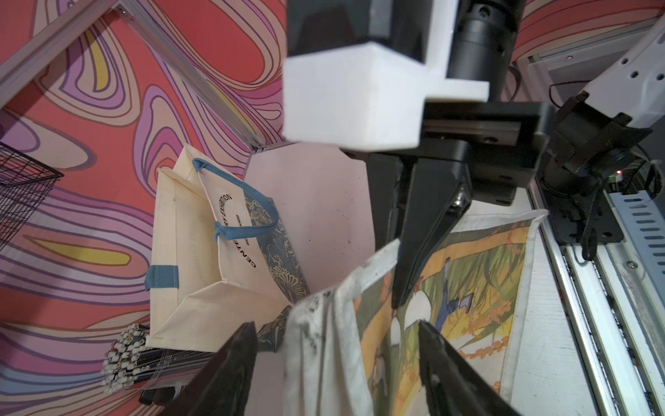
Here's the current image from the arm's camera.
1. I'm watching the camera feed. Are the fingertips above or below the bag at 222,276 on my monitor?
below
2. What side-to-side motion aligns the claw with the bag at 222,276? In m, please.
0.126 m left
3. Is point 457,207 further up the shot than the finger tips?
yes
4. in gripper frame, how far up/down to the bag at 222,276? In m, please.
0.099 m down
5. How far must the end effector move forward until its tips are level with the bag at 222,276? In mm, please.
139 mm
